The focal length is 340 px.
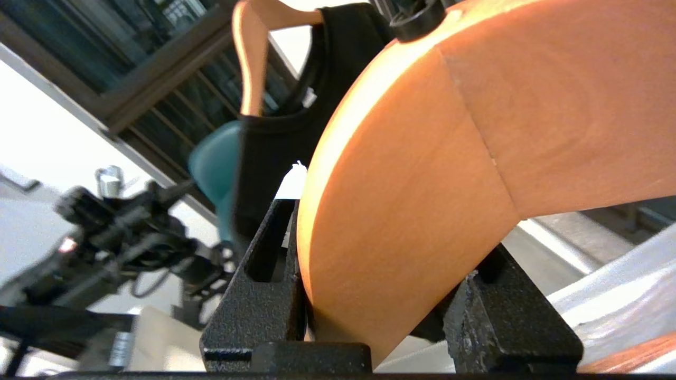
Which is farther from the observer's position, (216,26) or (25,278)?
(216,26)

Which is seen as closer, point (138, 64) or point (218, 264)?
point (218, 264)

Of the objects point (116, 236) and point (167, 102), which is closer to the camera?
point (116, 236)

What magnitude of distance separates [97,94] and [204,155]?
0.489 m

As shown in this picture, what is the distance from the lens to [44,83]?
1307mm

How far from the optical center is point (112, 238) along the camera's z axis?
60.6 cm

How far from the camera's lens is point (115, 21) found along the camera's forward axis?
1.379 metres

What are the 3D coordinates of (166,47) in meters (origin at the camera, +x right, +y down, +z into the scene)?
(-0.738, -0.614, 1.450)

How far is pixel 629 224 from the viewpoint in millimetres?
880

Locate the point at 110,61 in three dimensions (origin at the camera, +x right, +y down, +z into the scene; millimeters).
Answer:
(-951, -540, 1411)

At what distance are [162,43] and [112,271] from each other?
3.929ft

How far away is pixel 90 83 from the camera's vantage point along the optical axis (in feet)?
4.619

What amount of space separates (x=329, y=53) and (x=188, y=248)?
1.541 ft

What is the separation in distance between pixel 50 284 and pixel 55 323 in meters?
0.315

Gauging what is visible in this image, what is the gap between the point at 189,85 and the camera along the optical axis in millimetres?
1536

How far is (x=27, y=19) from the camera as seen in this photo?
1.270 m

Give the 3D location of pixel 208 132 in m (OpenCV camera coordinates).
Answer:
(-0.628, -0.281, 1.650)

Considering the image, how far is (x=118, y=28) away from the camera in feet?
4.554

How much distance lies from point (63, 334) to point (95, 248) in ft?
0.911

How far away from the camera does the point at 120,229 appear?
23.77 inches

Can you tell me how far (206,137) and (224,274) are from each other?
1.094 metres
